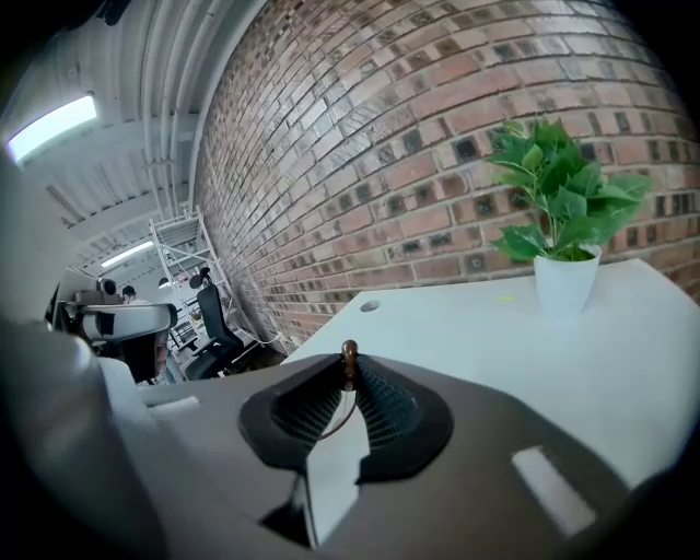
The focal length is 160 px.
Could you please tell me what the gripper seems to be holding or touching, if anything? A small, thin brownish item with a rounded tip
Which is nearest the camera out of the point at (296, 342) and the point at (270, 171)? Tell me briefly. The point at (270, 171), by the look of it.
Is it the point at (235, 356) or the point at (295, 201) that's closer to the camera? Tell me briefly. The point at (295, 201), it seems.
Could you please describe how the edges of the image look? The corners are dark and the view is curved, as with a fisheye lens.
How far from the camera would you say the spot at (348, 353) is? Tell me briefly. Somewhere near 10.8 cm.
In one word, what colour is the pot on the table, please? White
